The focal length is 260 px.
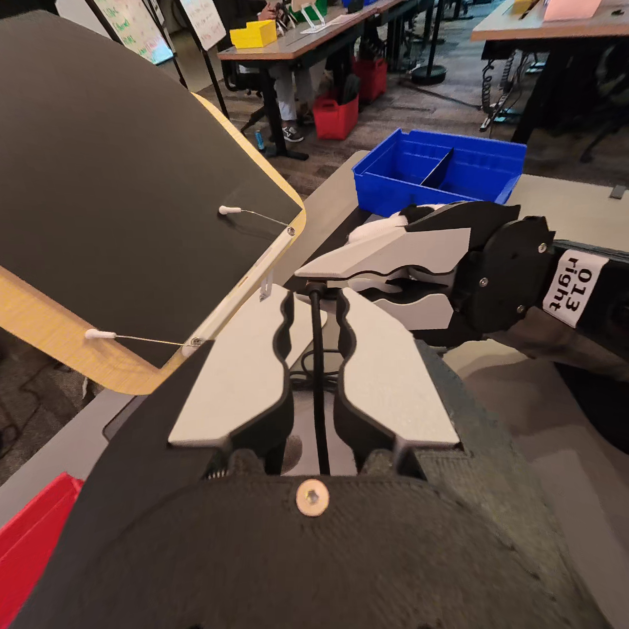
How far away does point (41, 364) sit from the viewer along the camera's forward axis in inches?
57.33

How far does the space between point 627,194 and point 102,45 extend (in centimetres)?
95.1

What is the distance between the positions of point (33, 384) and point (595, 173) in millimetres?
3573

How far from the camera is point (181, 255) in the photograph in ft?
0.979

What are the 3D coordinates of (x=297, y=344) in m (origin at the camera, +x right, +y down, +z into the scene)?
(-0.029, 0.052, 0.459)

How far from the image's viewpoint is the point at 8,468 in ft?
3.788

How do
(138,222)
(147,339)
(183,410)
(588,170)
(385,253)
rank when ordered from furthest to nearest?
(588,170) > (138,222) > (147,339) > (385,253) > (183,410)

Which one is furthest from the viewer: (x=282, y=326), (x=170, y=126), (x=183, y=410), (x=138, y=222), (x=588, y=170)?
(x=588, y=170)

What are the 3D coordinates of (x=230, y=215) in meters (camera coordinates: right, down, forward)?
(-0.108, -0.127, 0.337)

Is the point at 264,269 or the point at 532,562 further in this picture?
the point at 264,269

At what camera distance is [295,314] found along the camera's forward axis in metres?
0.495

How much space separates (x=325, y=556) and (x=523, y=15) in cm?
213.6

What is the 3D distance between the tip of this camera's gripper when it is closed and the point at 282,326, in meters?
0.047

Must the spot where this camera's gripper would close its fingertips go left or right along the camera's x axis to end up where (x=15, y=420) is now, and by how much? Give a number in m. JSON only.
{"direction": "left", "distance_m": 1.452}

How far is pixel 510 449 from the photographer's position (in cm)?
6.0

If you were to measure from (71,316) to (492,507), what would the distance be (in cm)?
32.2

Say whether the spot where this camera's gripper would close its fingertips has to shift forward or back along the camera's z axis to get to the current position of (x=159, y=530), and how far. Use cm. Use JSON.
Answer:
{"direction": "back", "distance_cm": 9.8}

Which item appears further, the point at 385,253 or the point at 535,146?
the point at 535,146

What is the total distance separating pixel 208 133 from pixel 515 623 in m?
0.446

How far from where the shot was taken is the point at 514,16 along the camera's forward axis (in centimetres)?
127.6

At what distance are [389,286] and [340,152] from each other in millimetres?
2618

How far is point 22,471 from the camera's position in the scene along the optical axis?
0.404m

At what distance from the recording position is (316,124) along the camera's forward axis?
2452 millimetres

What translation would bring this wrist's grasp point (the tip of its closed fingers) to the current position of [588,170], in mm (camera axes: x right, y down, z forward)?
(1819, -943, 1609)

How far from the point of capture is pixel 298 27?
7.044 feet

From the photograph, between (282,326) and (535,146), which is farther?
(535,146)

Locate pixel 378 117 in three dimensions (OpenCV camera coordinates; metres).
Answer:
(0.647, -2.004, 2.679)
